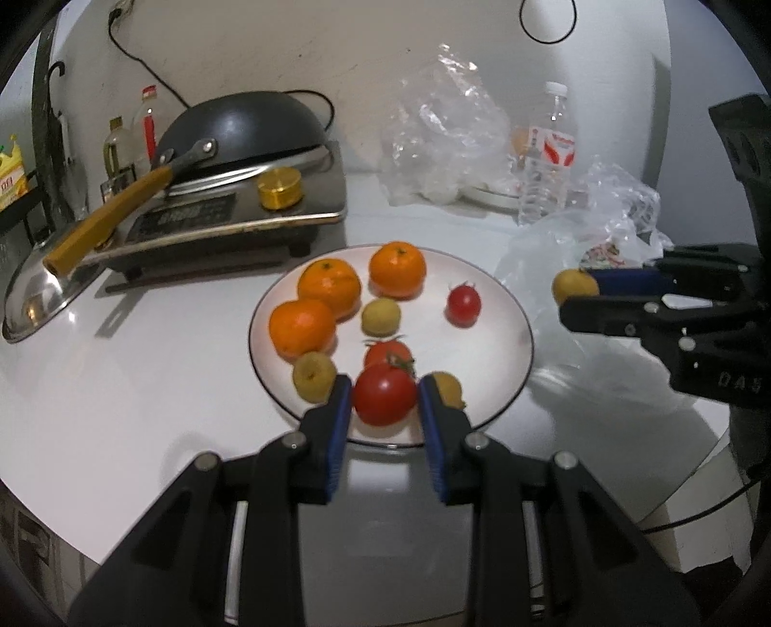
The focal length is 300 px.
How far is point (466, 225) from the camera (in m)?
0.38
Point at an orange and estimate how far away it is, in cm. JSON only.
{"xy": [330, 281], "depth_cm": 18.6}
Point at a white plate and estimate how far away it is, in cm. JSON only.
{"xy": [491, 356], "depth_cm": 18.2}
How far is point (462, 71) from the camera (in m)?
0.27
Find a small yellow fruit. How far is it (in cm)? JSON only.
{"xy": [571, 281], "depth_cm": 12.2}
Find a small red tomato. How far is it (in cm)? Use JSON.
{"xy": [464, 303], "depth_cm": 19.6}
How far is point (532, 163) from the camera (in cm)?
32.2
